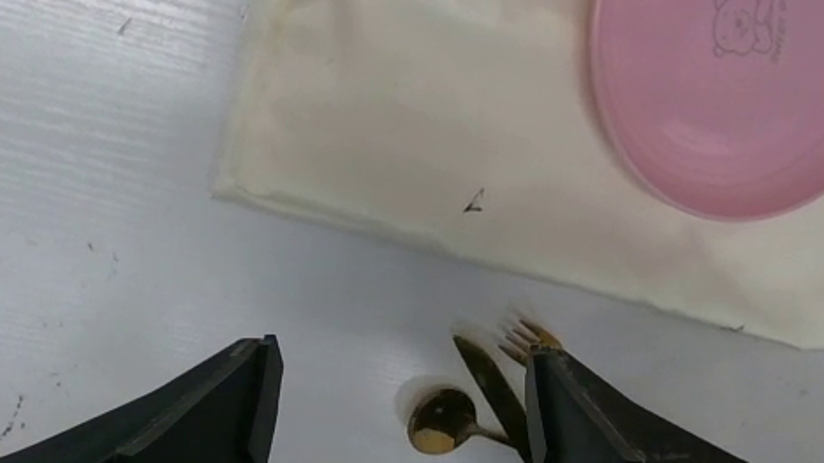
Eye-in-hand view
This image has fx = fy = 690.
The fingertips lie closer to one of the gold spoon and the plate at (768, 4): the gold spoon.
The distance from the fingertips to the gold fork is 24.9 centimetres.
